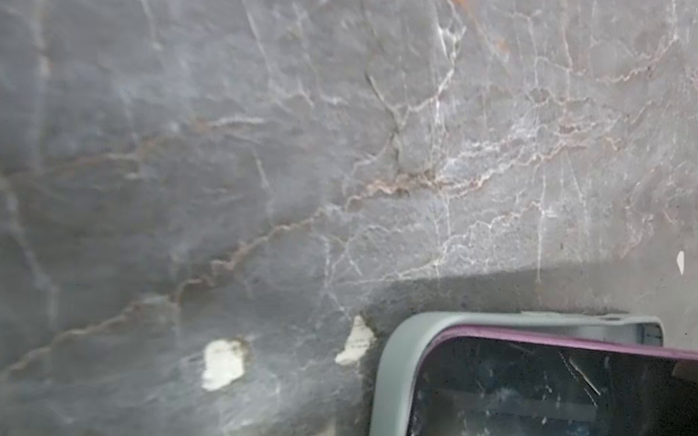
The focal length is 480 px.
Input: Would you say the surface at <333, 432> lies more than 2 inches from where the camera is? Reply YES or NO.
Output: YES
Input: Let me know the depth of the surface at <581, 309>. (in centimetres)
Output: 16.1 centimetres
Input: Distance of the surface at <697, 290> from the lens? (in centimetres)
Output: 22.5 centimetres
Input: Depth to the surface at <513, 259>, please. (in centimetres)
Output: 13.9 centimetres
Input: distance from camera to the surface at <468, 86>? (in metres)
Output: 0.126 metres
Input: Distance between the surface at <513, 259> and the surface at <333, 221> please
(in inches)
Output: 2.5 inches
